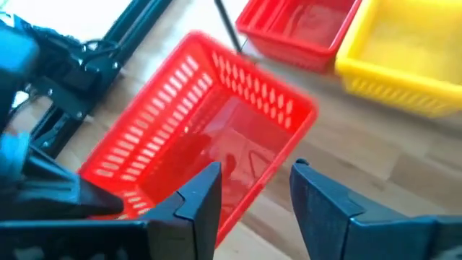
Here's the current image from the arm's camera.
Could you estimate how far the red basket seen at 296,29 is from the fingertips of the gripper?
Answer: 31.1 cm.
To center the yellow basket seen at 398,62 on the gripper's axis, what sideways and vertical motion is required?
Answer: Right by 18.6 cm and up by 3.5 cm.
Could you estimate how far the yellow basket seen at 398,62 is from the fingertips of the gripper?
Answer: 27.2 cm.
